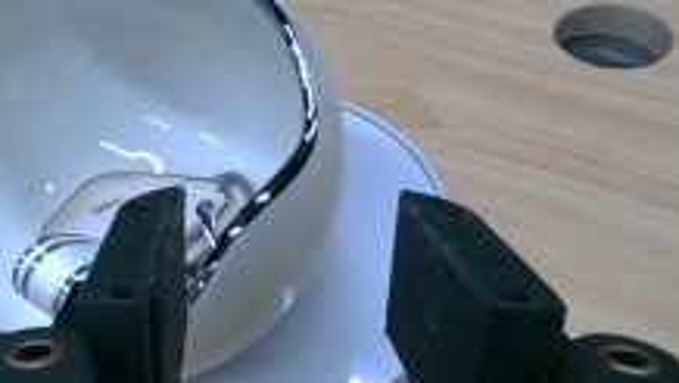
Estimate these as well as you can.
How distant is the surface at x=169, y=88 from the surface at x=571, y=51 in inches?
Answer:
8.3
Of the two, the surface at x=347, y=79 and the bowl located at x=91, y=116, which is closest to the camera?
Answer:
bowl located at x=91, y=116
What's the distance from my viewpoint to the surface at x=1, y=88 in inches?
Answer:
8.6
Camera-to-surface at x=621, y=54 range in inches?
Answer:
13.9
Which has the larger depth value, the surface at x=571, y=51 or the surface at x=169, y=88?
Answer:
surface at x=571, y=51
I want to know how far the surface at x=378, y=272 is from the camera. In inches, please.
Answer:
9.2
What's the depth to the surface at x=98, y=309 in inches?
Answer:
2.8
